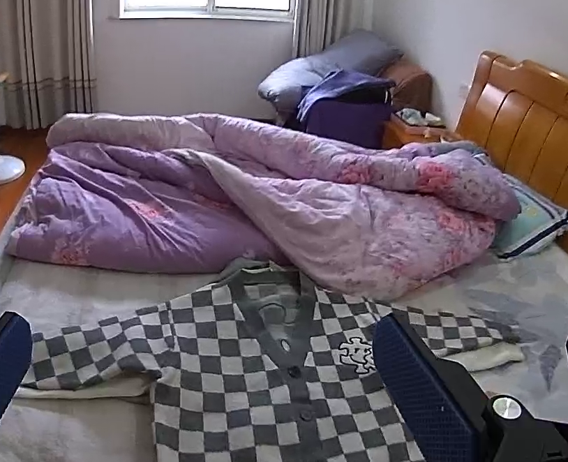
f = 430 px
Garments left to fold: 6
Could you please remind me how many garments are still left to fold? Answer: There are 6 garments left to fold.
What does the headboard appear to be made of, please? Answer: Varnished wood, it seems.
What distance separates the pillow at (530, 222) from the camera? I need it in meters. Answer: About 1.43 m.
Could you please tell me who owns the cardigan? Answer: I'm afraid I can't tell who owns it from a photo.
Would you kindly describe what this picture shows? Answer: It shows a bedroom where a checkered grey and white cardigan is laid out on a bed, with a rumpled purple and pink floral quilt behind it and a window in the background.
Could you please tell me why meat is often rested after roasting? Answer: Resting lets the juices settle back through the meat, so less is lost when it is carved.
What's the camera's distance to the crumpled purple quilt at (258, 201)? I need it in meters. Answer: About 1.20 m.
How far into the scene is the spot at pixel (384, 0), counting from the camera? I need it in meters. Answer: About 2.95 m.
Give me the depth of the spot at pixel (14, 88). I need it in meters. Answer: About 2.67 m.
